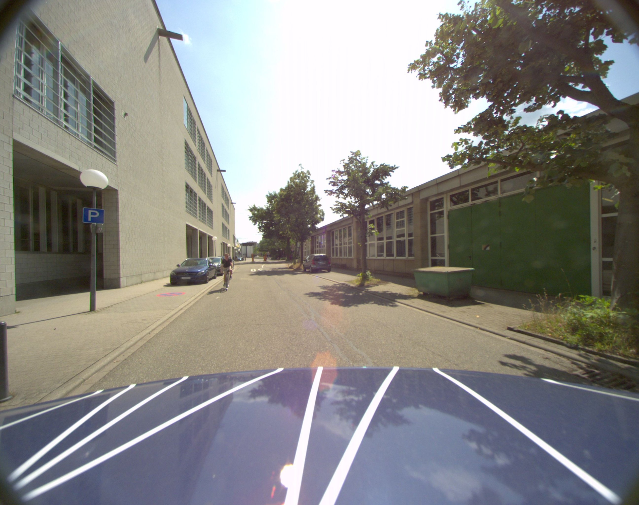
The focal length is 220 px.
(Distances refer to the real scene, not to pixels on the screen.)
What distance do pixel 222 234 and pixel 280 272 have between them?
31.1 m

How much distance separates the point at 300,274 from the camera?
1953cm

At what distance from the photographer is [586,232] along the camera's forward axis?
618 centimetres

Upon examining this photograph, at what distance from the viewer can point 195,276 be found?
12.0 metres

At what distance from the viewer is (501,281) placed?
27.4 ft

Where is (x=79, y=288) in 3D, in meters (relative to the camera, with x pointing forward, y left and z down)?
(11.81, 12.68, 1.74)

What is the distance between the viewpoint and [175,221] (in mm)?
19798

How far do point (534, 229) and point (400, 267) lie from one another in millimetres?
7037

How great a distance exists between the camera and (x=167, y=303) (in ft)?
26.3

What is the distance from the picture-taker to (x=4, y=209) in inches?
231

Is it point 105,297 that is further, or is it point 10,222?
point 105,297

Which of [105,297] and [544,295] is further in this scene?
[105,297]

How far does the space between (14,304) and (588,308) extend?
43.3 ft

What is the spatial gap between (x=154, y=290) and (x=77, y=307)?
369 centimetres

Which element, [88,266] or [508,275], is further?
[88,266]

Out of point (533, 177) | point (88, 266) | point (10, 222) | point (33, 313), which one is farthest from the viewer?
point (88, 266)

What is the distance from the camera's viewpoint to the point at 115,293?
32.6 ft

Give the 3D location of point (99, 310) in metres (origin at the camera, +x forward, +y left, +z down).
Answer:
(6.88, 6.79, 1.71)

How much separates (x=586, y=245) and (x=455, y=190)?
4.44 metres

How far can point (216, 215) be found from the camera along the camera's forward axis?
131 ft

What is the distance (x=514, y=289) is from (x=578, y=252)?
208 centimetres

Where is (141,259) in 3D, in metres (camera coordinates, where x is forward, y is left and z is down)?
(12.86, 10.30, 0.27)

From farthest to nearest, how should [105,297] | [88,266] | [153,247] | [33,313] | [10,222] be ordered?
[153,247]
[88,266]
[105,297]
[33,313]
[10,222]
